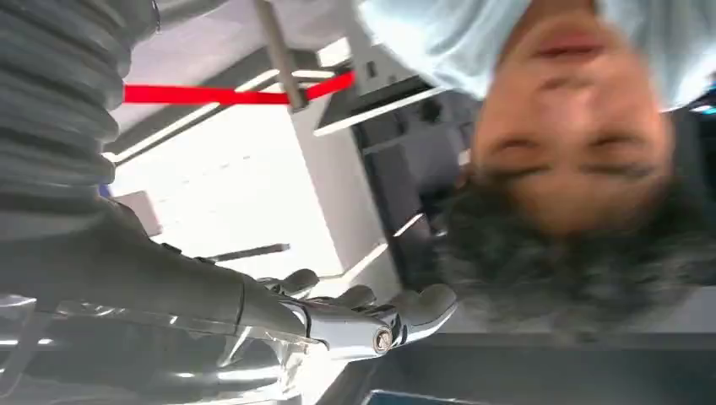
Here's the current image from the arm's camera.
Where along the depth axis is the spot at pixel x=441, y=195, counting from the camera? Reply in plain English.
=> About 3.61 m.
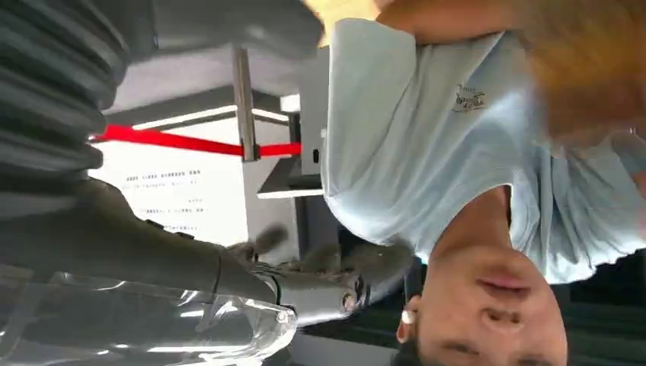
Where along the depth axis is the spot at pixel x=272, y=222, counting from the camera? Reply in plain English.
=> About 3.21 m.
